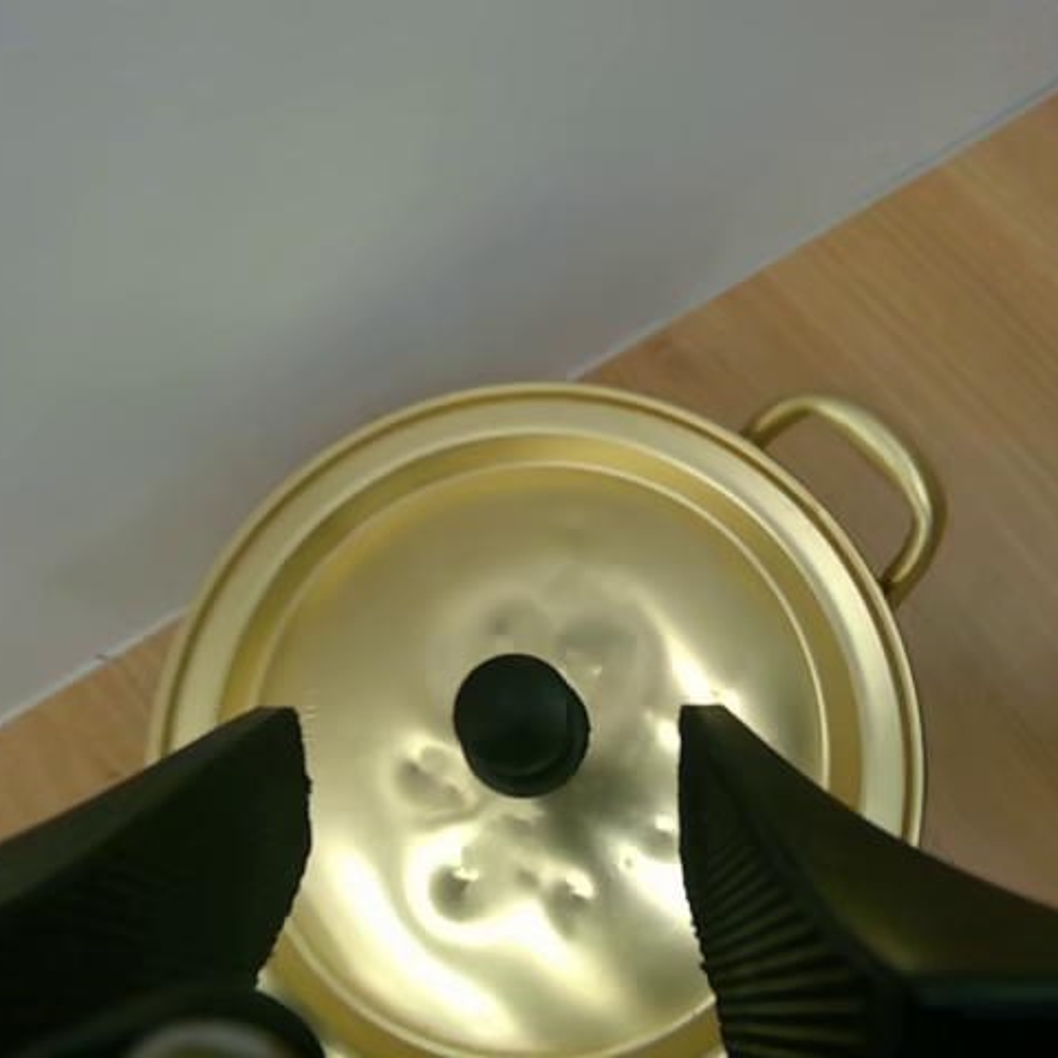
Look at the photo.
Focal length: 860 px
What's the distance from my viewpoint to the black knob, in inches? 6.7
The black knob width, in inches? 1.2
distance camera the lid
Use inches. 8.1
